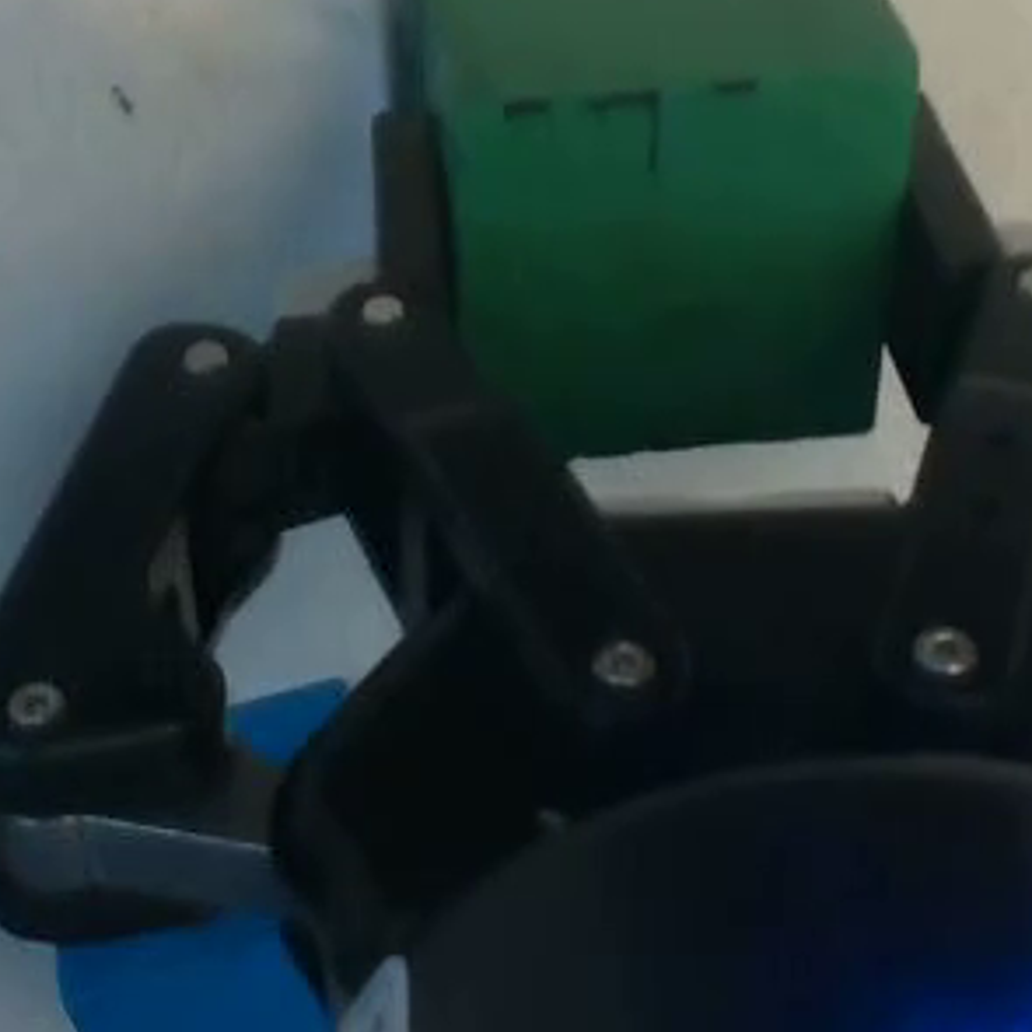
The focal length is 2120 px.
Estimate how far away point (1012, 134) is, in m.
0.285
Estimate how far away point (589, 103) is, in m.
0.205
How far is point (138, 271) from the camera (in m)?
0.283
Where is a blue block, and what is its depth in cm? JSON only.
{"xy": [204, 1026], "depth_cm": 30.1}
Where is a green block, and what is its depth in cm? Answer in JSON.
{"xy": [613, 187], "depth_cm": 20.8}
